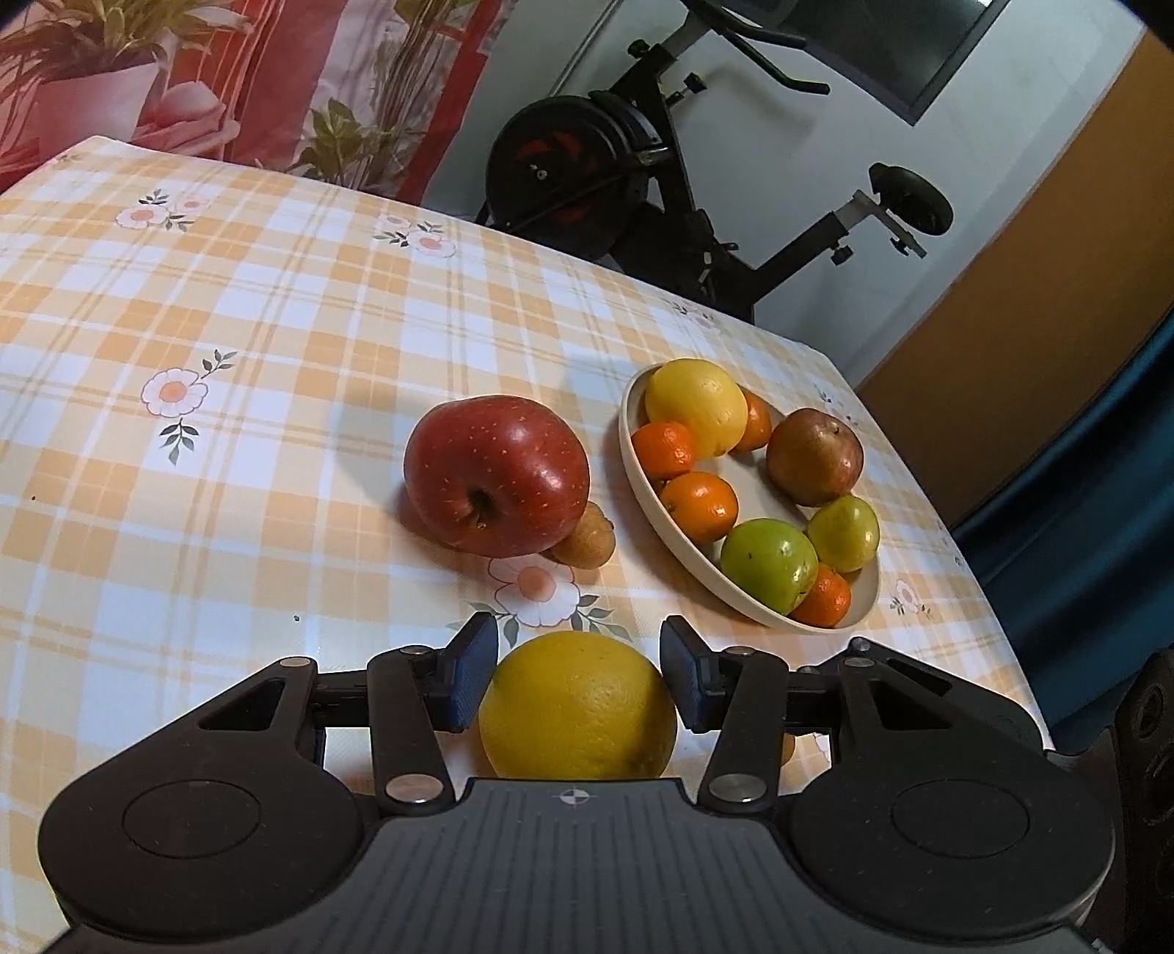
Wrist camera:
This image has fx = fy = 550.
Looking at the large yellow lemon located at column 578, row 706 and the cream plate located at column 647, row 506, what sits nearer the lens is the large yellow lemon.
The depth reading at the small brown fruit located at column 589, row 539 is 21.7 cm.
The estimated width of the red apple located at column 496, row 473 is 6.7 cm.
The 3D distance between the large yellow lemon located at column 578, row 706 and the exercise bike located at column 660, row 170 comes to 129.8 cm.
